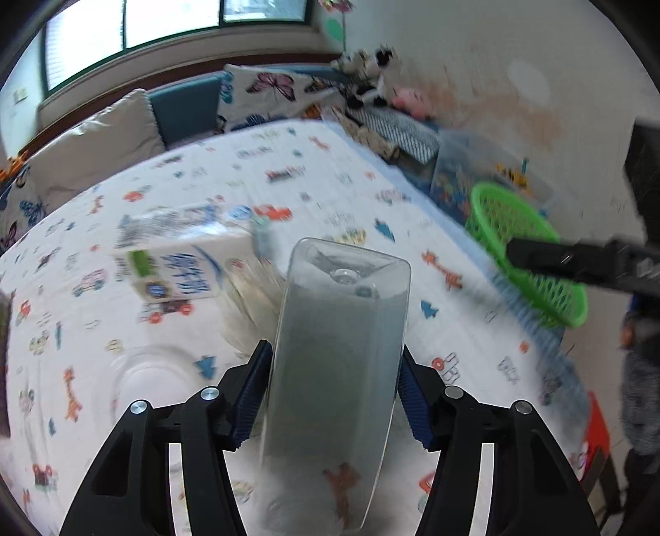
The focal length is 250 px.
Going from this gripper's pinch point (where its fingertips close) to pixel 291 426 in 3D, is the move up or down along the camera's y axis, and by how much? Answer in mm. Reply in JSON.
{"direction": "down", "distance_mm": 25}

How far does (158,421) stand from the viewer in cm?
6.2

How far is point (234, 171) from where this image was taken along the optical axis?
0.995 feet

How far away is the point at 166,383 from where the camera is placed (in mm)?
143

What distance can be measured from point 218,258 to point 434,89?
1.249 metres

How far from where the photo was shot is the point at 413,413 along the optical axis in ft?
0.270

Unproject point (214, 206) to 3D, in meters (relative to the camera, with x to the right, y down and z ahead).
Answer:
(-0.081, -0.052, 0.162)

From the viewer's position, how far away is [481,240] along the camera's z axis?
262 millimetres

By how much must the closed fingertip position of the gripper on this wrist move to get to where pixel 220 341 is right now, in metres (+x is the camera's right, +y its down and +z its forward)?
(-0.078, 0.009, 0.039)

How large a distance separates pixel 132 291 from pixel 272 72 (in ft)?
3.507

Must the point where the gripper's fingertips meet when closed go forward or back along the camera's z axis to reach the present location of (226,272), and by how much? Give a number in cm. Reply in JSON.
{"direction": "forward", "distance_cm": 3.8}

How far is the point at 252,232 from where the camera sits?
0.151 metres

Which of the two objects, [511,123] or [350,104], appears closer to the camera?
[511,123]

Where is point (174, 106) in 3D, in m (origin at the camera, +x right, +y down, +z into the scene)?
(-0.631, -0.710, 0.710)

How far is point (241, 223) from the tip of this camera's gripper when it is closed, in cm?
9.4

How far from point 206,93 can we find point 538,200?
136.8cm

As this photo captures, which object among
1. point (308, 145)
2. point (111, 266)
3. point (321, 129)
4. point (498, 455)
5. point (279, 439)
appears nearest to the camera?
point (498, 455)

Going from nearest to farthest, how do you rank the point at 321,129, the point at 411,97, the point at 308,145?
the point at 308,145
the point at 321,129
the point at 411,97

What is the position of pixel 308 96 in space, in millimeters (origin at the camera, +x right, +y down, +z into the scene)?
(-88, -798, 889)

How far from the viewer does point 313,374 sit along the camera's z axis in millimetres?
96

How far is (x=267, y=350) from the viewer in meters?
0.107

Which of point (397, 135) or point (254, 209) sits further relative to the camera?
point (397, 135)

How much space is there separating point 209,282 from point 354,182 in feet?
0.723

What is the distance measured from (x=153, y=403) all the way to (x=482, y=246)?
13.91 inches

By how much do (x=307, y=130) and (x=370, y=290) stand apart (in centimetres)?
41.4

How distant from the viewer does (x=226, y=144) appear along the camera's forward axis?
0.357m

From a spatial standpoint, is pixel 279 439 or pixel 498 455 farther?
pixel 279 439
